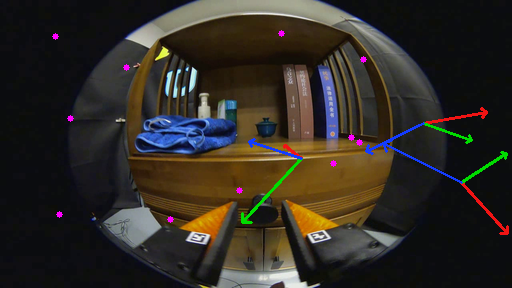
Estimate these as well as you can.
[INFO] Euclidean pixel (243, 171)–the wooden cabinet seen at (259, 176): 2.2 centimeters
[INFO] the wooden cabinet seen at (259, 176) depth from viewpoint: 16.1 centimeters
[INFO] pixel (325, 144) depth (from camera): 22.5 centimeters
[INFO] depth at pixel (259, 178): 16.1 centimeters
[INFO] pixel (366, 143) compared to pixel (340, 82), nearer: pixel (366, 143)
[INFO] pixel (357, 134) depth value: 27.9 centimeters
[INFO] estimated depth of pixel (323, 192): 16.1 centimeters
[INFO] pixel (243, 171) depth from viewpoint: 16.0 centimeters
